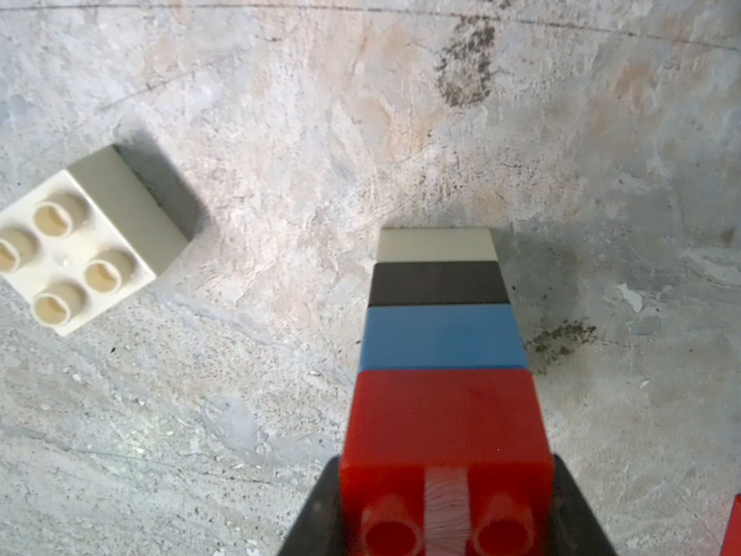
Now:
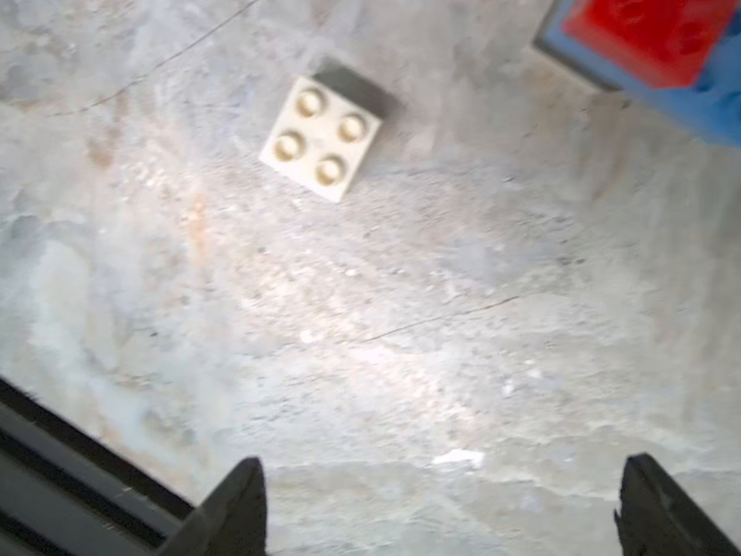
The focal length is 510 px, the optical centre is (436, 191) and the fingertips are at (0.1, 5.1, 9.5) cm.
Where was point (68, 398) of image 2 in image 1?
out of view
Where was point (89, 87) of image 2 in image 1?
out of view
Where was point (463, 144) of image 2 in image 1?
[279, 315]
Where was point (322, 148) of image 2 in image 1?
[63, 268]
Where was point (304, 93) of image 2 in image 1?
[56, 202]
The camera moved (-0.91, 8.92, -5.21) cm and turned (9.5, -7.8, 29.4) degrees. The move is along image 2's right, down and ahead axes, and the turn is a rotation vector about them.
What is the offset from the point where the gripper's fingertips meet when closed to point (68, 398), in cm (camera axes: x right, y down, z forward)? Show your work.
Match in image 1: out of view, so can't triangulate
Depth by eye: about 20.5 cm
Right of the camera: about -14.9 cm
Down from the camera: about 7.8 cm
From the fingertips = (right, down, depth) - fingertips = (-14.9, 7.8, 20.5) - (0.1, 5.1, 9.5) = (-15.0, 2.7, 11.0) cm
Would closing now pinch that exact spot? no
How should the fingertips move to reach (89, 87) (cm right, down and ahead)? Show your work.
Match in image 1: out of view, so can't triangulate
Depth by eye: about 18.7 cm
Right of the camera: about -12.8 cm
Down from the camera: about -3.6 cm
From the fingertips = (right, down, depth) - fingertips = (-12.8, -3.6, 18.7) - (0.1, 5.1, 9.5) = (-12.9, -8.7, 9.2) cm
Would closing now pinch that exact spot? no
